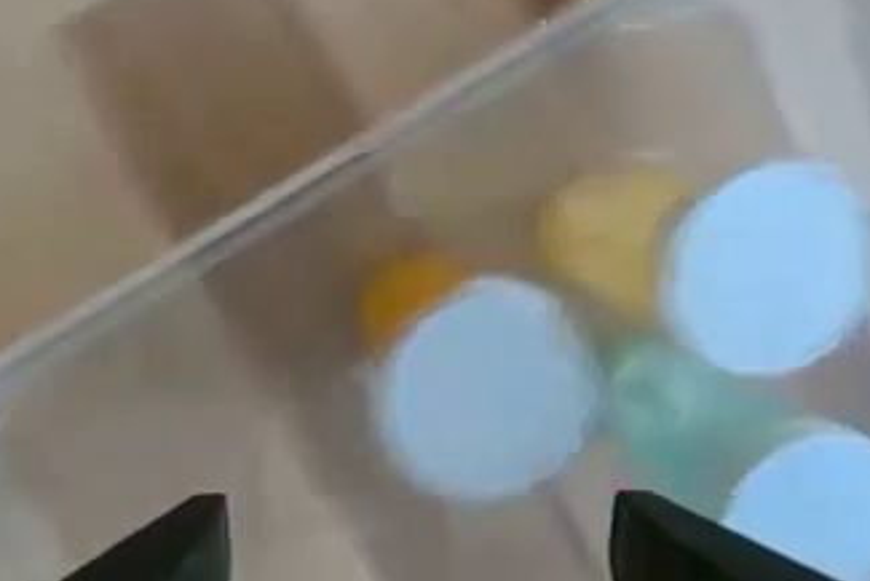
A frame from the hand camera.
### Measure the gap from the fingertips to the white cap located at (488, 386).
0.019 m.

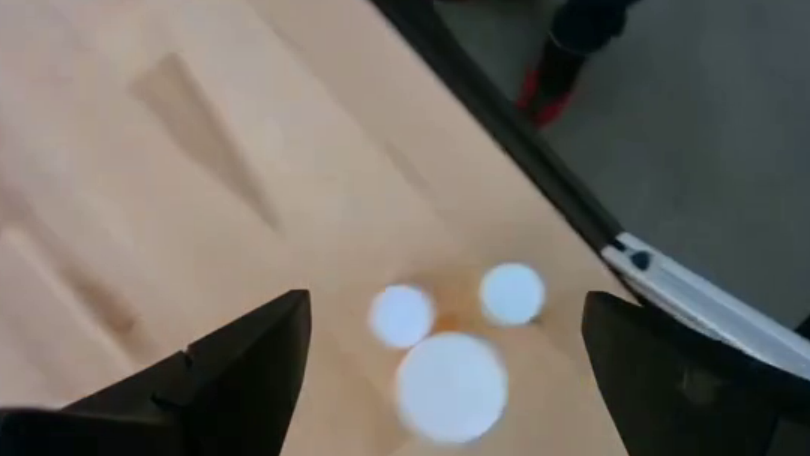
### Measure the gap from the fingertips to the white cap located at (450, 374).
0.106 m.

